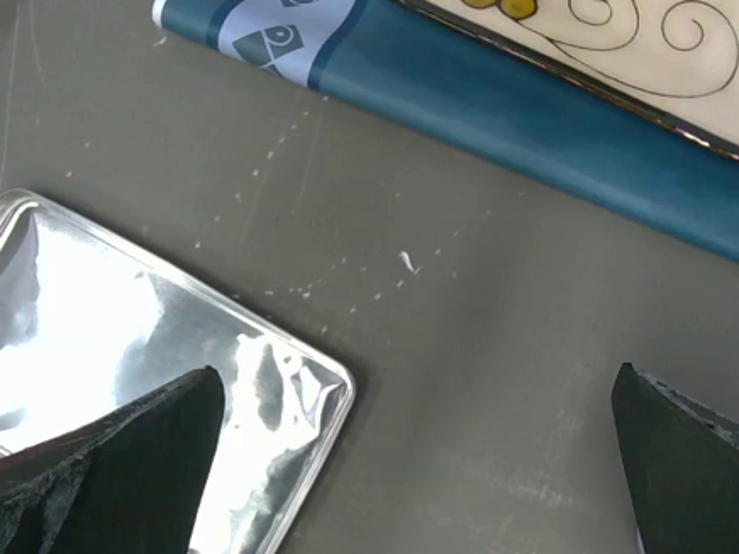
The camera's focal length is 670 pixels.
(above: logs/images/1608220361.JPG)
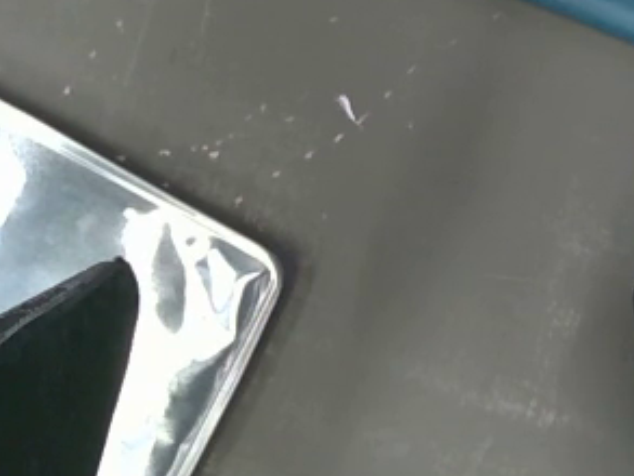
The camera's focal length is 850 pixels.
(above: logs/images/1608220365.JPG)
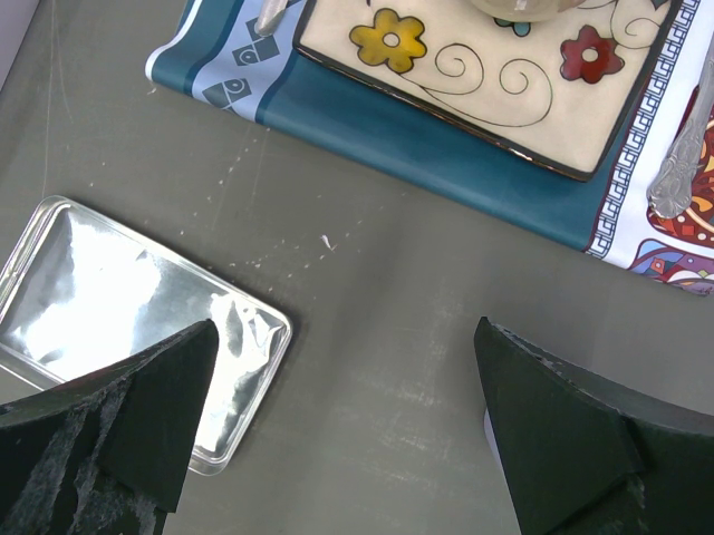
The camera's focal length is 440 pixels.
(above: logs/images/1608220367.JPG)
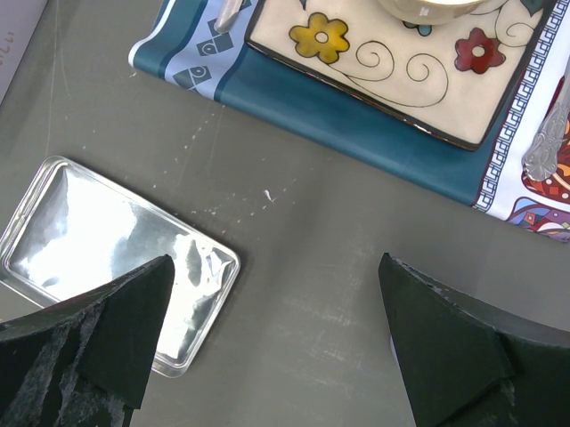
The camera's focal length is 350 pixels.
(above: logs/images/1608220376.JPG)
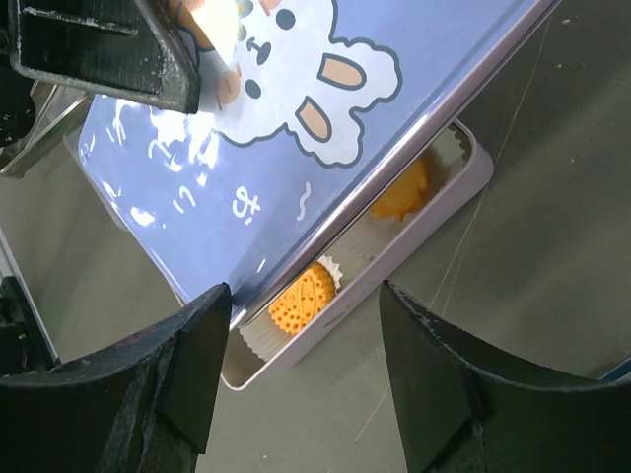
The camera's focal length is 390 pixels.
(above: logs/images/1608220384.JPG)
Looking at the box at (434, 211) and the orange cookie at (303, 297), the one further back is the orange cookie.
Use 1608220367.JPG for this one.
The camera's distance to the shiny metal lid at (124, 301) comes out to thirty centimetres.
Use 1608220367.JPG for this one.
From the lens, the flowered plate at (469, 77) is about twenty-eight centimetres away.
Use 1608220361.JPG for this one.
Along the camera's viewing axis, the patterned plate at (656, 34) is twenty-nine centimetres out.
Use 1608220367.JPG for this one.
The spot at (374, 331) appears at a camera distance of twenty-nine centimetres.
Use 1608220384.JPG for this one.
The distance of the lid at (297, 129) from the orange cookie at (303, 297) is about thirteen centimetres.
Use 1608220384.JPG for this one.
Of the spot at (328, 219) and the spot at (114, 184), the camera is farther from the spot at (114, 184).
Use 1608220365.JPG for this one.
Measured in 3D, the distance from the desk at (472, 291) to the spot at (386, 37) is nine centimetres.
